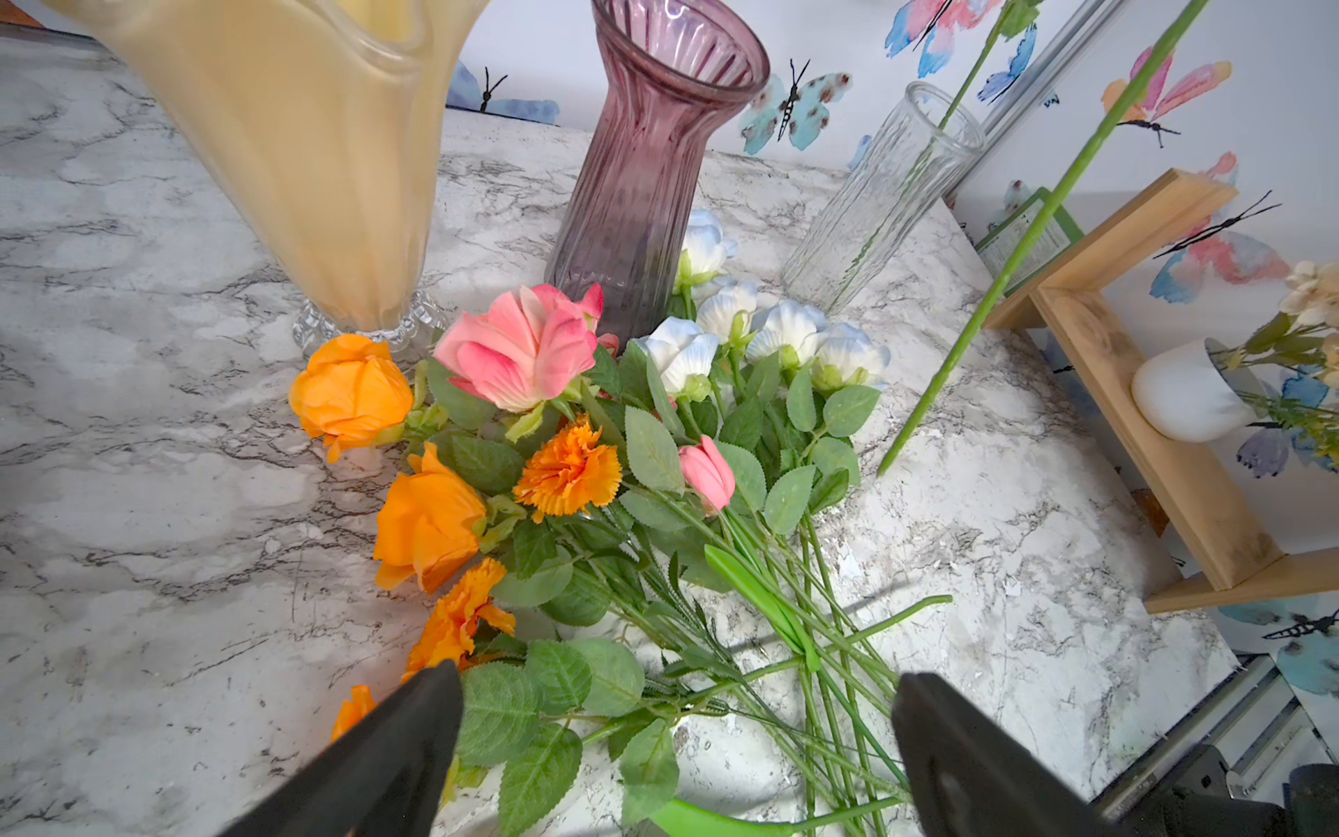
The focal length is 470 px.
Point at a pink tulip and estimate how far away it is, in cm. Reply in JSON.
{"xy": [518, 353], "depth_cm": 23.9}
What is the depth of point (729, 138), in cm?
59.9
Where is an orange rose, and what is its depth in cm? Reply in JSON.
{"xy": [351, 396], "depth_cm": 26.8}
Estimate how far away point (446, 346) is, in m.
0.23
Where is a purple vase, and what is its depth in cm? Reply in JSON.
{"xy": [625, 193], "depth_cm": 28.7}
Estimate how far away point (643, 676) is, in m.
0.26
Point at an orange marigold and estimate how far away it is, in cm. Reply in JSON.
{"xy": [574, 472], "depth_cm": 25.1}
